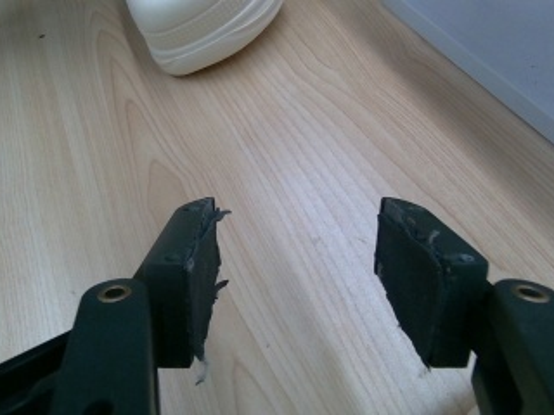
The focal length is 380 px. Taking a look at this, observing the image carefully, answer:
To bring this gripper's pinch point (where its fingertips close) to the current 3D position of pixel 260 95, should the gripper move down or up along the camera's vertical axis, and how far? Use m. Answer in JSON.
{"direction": "up", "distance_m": 0.079}

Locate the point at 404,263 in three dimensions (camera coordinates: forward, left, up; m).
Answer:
(0.088, -0.030, -0.013)

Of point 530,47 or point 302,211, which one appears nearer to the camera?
point 302,211

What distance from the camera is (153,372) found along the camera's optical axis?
0.053 meters

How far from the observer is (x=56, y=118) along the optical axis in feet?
0.834

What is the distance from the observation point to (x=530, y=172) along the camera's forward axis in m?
0.197

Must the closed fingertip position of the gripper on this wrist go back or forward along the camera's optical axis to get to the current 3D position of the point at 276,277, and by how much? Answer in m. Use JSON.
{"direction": "forward", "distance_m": 0.072}

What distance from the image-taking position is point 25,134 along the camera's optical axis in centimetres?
25.1

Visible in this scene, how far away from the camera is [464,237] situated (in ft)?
0.604

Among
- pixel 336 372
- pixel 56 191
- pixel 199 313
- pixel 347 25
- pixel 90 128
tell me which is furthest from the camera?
pixel 347 25

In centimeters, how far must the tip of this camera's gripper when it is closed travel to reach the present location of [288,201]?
9.2

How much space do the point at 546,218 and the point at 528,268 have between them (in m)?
0.029

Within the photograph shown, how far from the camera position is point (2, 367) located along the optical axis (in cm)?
5.9

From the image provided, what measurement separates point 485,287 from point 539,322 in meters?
0.012

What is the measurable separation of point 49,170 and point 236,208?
12.7cm

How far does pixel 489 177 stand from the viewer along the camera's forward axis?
0.198m

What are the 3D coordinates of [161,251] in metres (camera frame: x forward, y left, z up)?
(0.075, 0.023, -0.009)

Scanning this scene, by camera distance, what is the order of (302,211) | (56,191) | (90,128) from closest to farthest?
(302,211), (56,191), (90,128)

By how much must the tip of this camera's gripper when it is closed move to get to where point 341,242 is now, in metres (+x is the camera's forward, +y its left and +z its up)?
(0.077, -0.026, -0.011)

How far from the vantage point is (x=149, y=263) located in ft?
0.232

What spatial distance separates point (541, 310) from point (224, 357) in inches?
5.31

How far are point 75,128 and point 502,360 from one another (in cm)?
26.4

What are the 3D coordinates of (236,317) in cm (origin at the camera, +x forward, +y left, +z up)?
(17.7, 1.9, -5.2)

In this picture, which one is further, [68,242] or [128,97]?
[128,97]

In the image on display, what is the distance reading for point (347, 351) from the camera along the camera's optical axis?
16.5 cm

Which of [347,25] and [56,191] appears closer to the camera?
[56,191]

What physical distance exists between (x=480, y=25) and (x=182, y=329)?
26.5 cm
